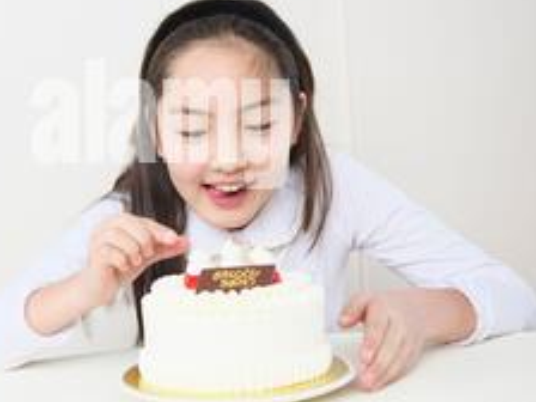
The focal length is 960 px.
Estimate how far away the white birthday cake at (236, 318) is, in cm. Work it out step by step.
Edges: (142, 318), (326, 318)
Real size ≈ 16.3 cm
Size in the image = 326 − 142 = 184 px
Distance = focal length × real size / size in the image = 960 × 16.3 / 184 = 85.0 cm
